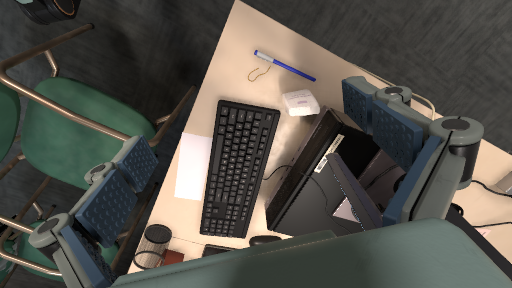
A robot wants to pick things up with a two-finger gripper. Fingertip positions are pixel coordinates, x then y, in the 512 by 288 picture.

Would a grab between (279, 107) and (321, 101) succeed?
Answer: Yes

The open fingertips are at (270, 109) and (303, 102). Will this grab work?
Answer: No

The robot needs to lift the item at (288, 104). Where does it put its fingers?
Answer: [[280, 110], [320, 99]]

